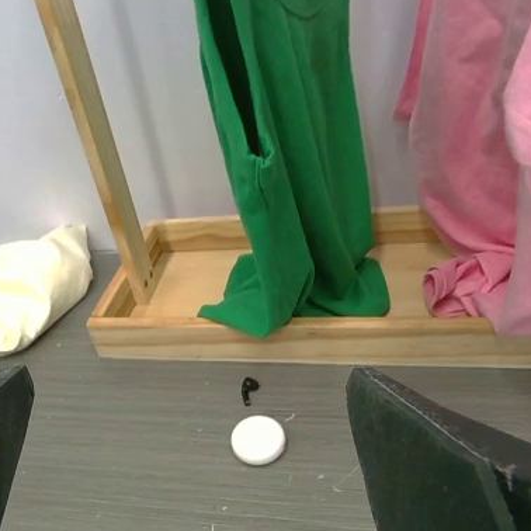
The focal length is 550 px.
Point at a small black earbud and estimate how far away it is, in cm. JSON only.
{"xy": [246, 388], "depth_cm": 56.6}
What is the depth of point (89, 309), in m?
0.74
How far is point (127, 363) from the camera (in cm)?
64.0
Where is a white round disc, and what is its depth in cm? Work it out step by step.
Position in the image: (257, 441)
Opposite edges: (231, 441), (285, 441)
Size in the image = 285 - 231 = 54 px
Real size: about 5.0 cm
Depth = focal length * real size / size in the image = 550 * 5.0 / 54 = 50.9 cm
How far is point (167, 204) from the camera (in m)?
0.81
